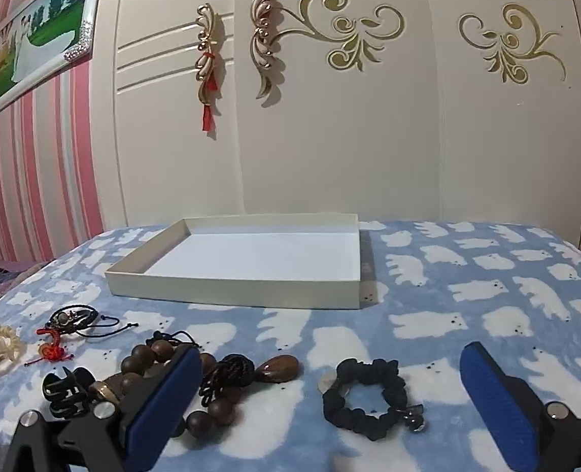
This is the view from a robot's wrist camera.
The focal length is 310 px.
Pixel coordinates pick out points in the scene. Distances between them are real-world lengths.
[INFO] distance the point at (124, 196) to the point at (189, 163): 20.2 centimetres
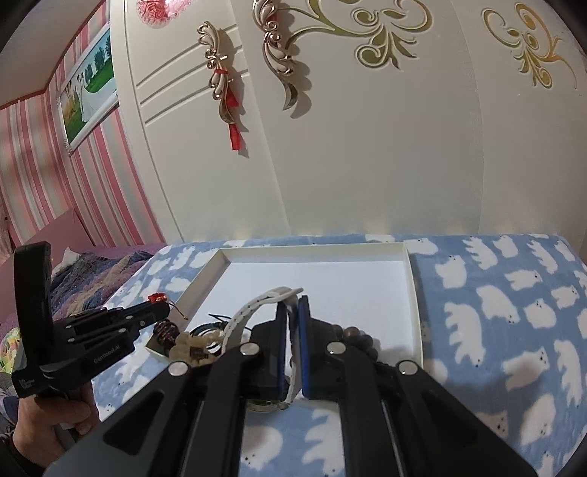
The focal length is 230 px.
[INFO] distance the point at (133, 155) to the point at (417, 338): 71.1 centimetres
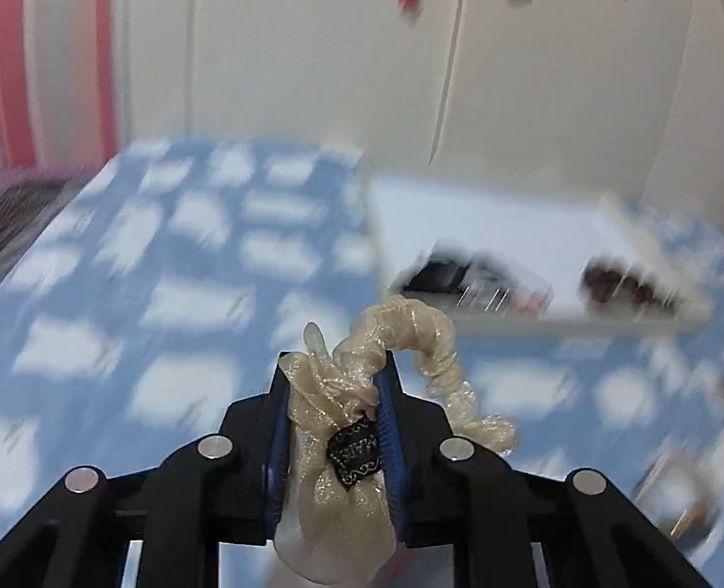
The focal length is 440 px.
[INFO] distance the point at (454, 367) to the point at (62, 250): 31.3 centimetres
